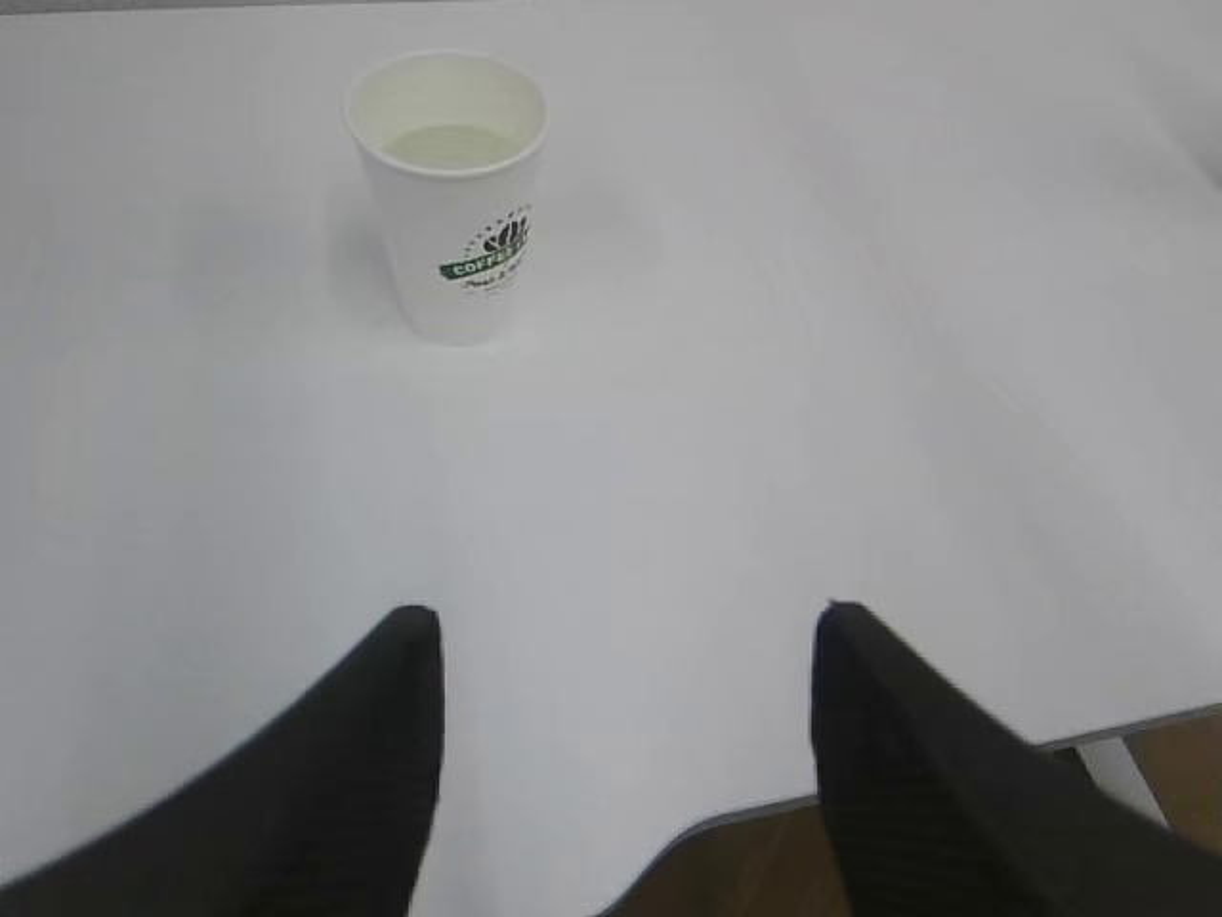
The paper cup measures 7 centimetres across.
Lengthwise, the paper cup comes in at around 13 centimetres.
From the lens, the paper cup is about 45 centimetres away.
